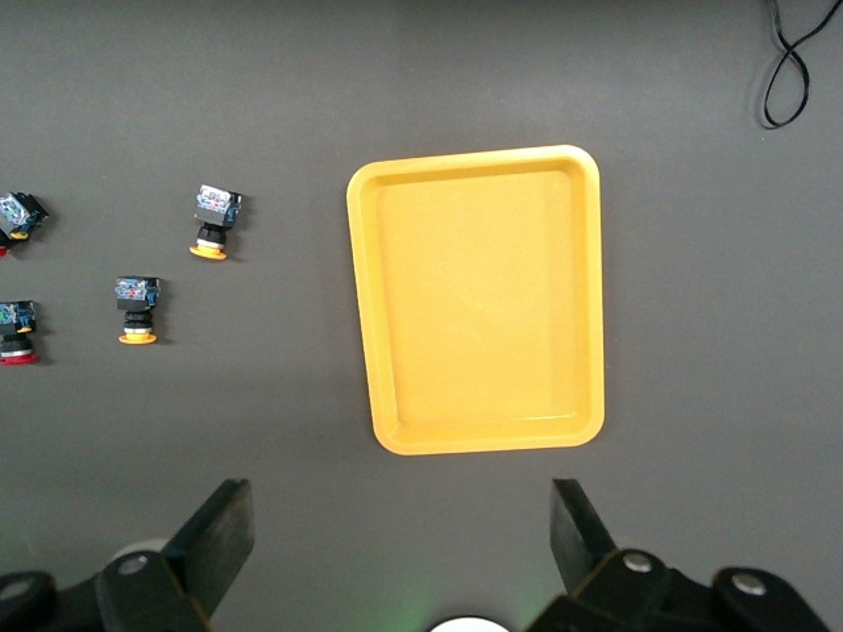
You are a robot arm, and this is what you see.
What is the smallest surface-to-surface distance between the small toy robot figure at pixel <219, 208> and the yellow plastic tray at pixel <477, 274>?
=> Approx. 13.3 cm
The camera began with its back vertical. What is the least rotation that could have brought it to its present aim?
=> Approx. 78 deg
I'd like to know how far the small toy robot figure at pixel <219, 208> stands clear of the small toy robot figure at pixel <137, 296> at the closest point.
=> Approx. 6.6 cm
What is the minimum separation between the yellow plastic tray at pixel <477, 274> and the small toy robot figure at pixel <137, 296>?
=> Approx. 24.6 cm
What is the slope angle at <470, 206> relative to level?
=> Approx. 0 deg
